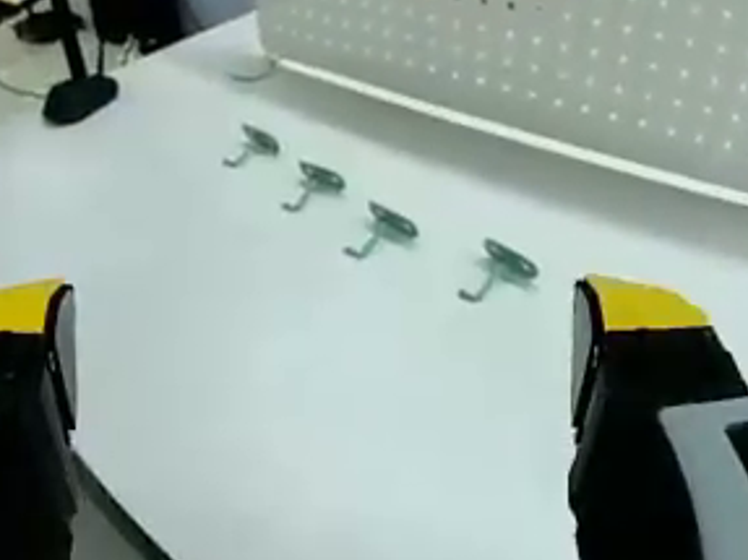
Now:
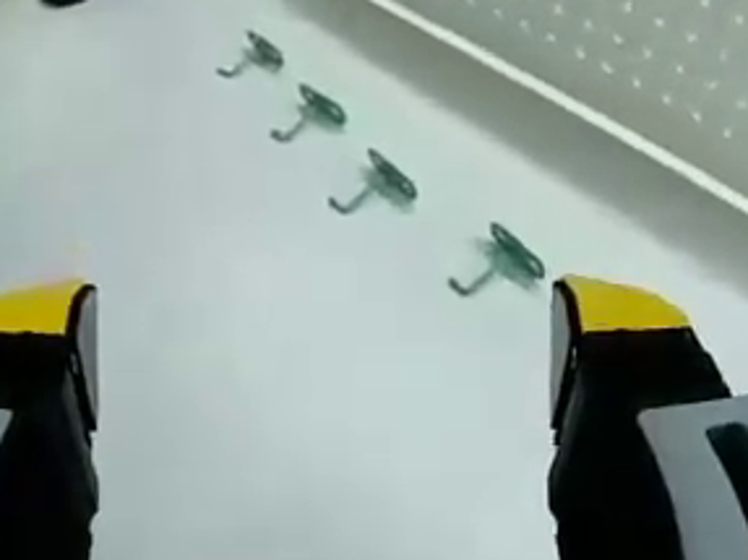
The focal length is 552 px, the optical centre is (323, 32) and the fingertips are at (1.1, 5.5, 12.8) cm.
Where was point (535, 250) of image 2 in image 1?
[528, 255]
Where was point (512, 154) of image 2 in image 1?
[503, 192]
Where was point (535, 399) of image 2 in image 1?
[554, 394]
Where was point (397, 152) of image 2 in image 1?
[395, 201]
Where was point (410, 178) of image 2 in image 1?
[410, 220]
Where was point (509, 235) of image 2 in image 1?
[502, 247]
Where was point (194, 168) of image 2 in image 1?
[220, 243]
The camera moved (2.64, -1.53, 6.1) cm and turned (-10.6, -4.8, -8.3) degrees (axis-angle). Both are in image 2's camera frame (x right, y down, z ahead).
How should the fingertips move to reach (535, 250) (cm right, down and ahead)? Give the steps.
Same point in image 1: (528, 255)
Lens distortion: too large to triangulate
Depth by eye ≈ 28.8 cm
Right of the camera ≈ 12.4 cm
Down from the camera ≈ 12.7 cm
From the fingertips = (right, down, depth) − fingertips = (12.4, 12.7, 28.8) − (1.1, 5.5, 12.8) = (11.3, 7.2, 16.0) cm
Between the fingers? no
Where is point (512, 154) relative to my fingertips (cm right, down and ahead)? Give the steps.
Same point in image 1: (503, 192)
Lens distortion: too large to triangulate
Depth by eye ≈ 35.7 cm
Right of the camera ≈ 12.9 cm
Down from the camera ≈ 8.4 cm
From the fingertips = (right, down, depth) − fingertips = (12.9, 8.4, 35.7) − (1.1, 5.5, 12.8) = (11.8, 2.9, 22.9) cm
Between the fingers? no
